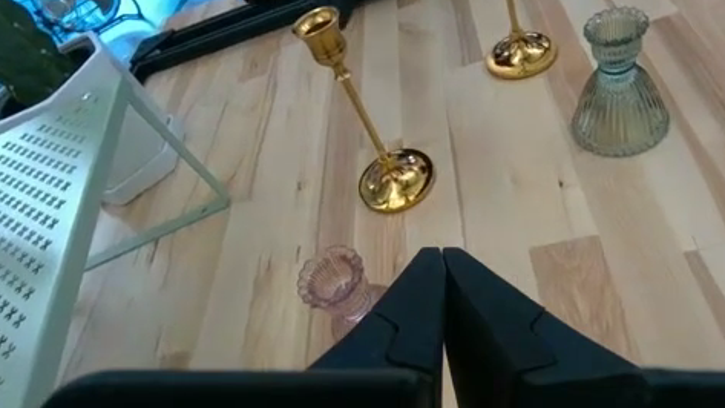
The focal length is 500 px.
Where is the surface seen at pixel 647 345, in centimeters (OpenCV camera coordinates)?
(16.7, 8.3, 28.0)

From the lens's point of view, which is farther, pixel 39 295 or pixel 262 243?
pixel 262 243

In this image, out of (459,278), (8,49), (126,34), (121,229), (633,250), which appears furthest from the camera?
(126,34)

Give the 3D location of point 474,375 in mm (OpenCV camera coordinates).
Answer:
(18, 27, 77)

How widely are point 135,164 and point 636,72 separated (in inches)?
20.08

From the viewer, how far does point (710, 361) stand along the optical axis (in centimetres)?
26.2

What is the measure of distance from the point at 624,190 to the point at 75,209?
0.363 meters

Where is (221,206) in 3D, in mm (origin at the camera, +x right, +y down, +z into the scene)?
(-143, 2, 520)

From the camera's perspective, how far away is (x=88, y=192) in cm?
31.8

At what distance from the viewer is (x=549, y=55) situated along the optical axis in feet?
1.518

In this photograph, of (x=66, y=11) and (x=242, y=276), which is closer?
(x=242, y=276)

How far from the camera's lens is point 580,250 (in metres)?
0.333

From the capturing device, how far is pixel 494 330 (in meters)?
0.068

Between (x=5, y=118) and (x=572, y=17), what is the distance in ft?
1.978

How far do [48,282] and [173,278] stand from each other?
0.694ft

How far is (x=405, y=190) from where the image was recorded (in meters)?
0.422

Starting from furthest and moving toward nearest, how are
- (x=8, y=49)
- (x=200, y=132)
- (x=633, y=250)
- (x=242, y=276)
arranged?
(x=200, y=132), (x=8, y=49), (x=242, y=276), (x=633, y=250)

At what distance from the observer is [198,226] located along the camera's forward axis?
51.5 cm

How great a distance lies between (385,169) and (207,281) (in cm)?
18.9

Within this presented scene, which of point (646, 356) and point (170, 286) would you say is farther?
point (170, 286)

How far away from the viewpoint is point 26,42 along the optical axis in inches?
19.78

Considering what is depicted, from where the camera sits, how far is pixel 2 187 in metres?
0.366

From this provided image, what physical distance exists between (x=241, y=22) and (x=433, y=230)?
0.536 m
